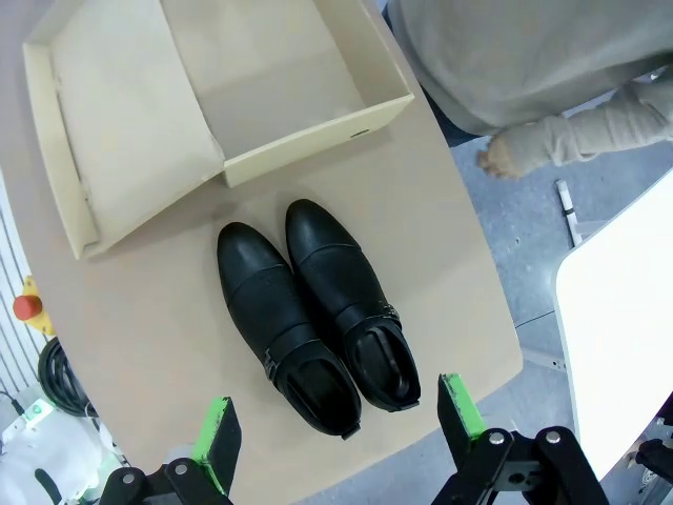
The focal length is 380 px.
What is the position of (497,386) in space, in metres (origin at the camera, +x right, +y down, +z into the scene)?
(0.251, 0.196, 0.537)

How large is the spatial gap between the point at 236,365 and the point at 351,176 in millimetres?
280

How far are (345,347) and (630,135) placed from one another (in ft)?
1.655

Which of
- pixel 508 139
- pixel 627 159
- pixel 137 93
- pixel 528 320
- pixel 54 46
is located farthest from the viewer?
pixel 627 159

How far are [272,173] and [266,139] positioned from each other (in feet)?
0.145

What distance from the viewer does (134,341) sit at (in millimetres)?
425

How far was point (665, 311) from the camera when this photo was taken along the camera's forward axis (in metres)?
0.664

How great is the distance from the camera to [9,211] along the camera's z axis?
49.1 cm

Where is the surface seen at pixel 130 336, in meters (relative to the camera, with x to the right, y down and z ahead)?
(-0.256, 0.095, 0.424)

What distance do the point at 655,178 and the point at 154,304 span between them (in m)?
2.761

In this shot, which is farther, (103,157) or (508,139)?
(508,139)

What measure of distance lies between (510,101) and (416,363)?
414 millimetres

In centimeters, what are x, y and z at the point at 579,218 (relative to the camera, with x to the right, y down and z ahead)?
(121.9, -20.9, 164.0)

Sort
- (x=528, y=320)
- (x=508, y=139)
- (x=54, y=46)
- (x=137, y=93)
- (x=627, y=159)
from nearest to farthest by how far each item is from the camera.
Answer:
(x=137, y=93)
(x=54, y=46)
(x=508, y=139)
(x=528, y=320)
(x=627, y=159)

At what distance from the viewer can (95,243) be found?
0.402 metres

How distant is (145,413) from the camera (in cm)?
42.7

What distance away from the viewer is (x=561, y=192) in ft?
5.184

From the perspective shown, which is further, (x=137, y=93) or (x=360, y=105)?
(x=360, y=105)

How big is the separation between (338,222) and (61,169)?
0.356 meters

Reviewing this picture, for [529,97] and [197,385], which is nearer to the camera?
[197,385]

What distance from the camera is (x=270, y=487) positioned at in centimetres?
46.4

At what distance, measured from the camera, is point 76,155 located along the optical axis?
1.316ft

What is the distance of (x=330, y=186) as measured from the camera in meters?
0.475
